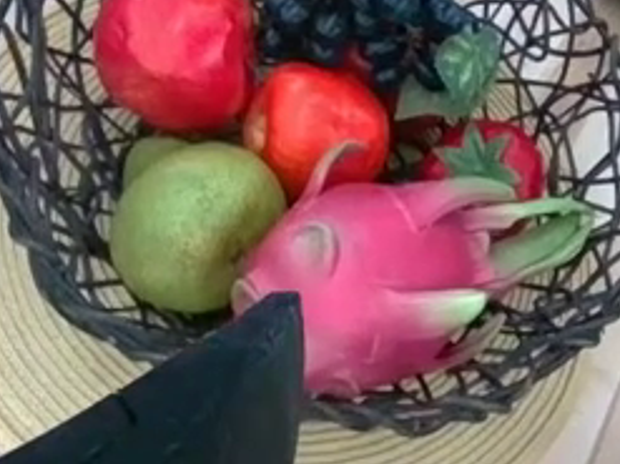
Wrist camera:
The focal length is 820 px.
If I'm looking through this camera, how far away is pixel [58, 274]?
It's 31.3 cm away.

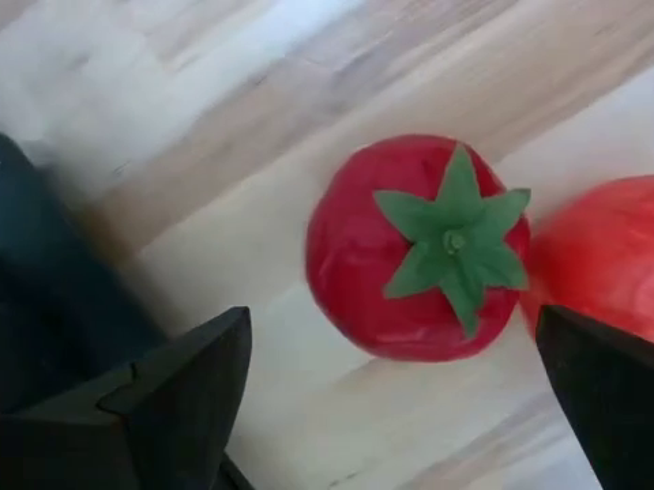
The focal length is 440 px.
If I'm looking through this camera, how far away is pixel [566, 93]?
It's 15.3 cm away.

